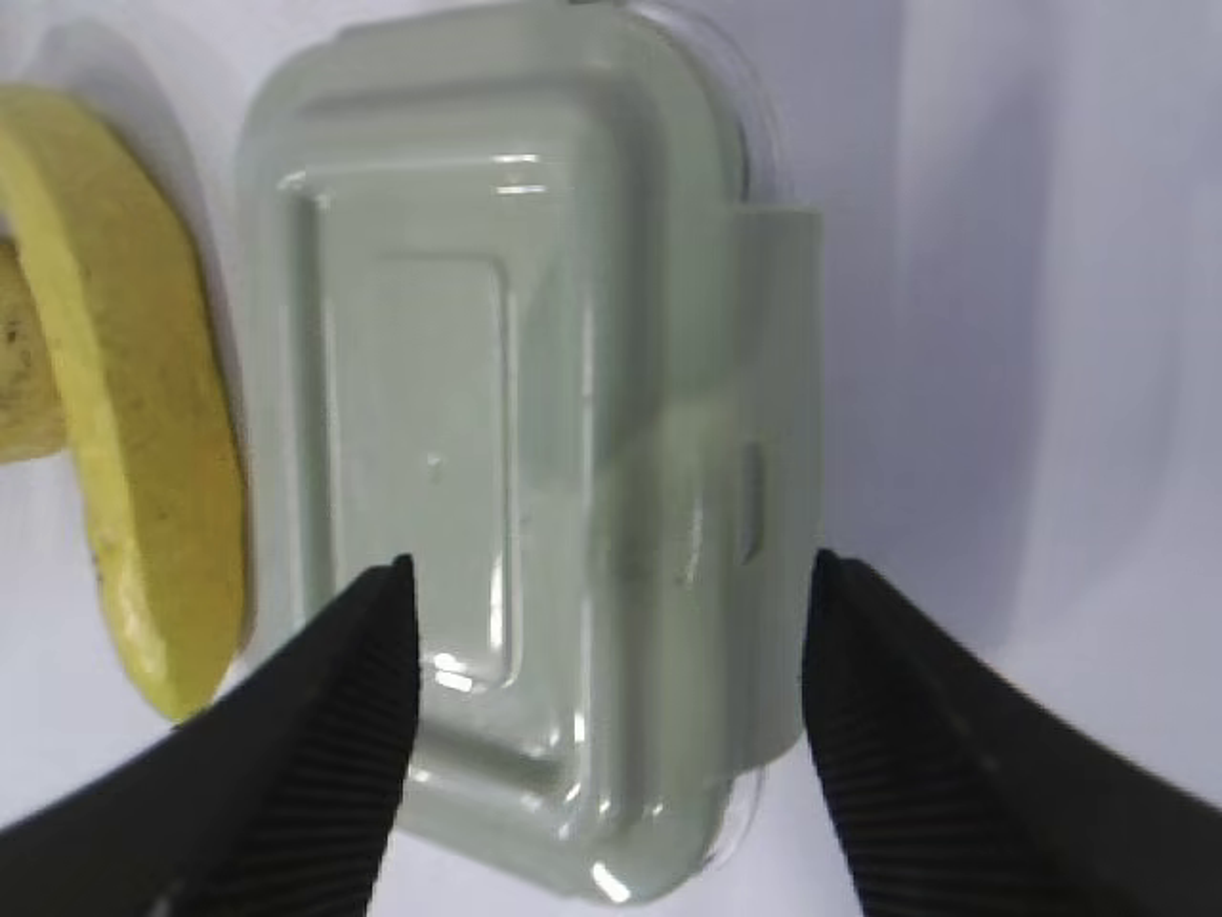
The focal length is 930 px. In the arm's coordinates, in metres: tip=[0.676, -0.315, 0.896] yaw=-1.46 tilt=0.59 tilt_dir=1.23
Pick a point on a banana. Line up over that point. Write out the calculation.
Banana: pixel (104, 247)
Spot straight below the gripper: (660, 583)
Error right in the picture ≈ -0.176 m
Error up in the picture ≈ 0.048 m
Picture right, in the arm's axes = (cos(yaw), sin(yaw)) = (cos(-1.46), sin(-1.46)) = (0.111, -0.994)
Picture up, in the arm's axes = (-sin(yaw), cos(yaw)) = (0.994, 0.111)
Move = error right × picture right + error up × picture up = -0.176 × (0.111, -0.994) + 0.048 × (0.994, 0.111) = (0.028, 0.180) m
Goal = tip + move = (0.676, -0.315) + (0.028, 0.180) = (0.704, -0.135) m
Distance to move = √(0.028² + 0.180²) = 0.182 m
Lined up already (within 0.02 m)? 0.182 ≥ 0.02, so no
